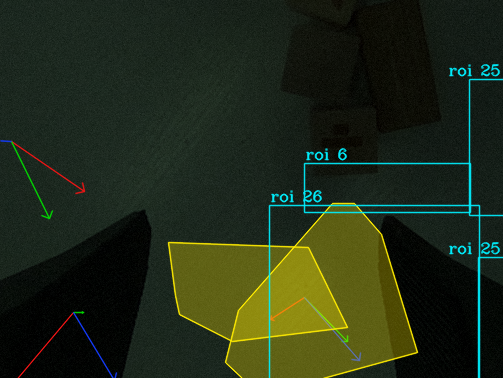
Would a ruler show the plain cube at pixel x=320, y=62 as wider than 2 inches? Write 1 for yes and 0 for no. 0
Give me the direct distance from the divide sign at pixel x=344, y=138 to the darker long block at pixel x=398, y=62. 1.8 inches
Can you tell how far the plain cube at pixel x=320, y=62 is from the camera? 9.3 inches
